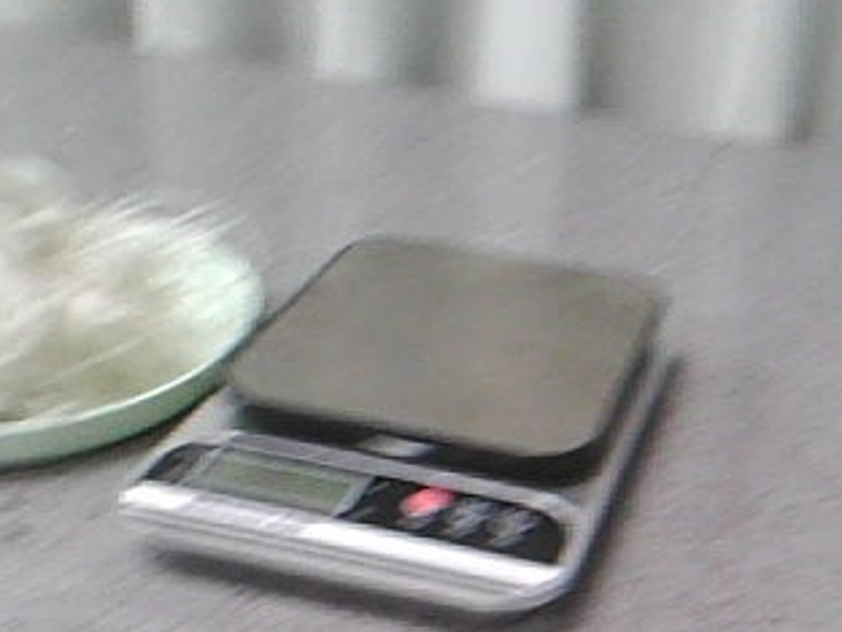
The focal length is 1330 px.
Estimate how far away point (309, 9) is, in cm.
86.7
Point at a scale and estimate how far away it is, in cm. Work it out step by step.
Position in the image: (425, 430)
Opposite edges: (228, 376), (629, 462)
Size in the image = sqrt((629 - 228)^2 + (462 - 376)^2) = 410 px
Physical size ≈ 14.1 cm
Distance = focal length * physical size / size in the image = 1330 * 14.1 / 410 = 45.7 cm
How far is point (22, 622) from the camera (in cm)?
39.9
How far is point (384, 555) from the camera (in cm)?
40.1
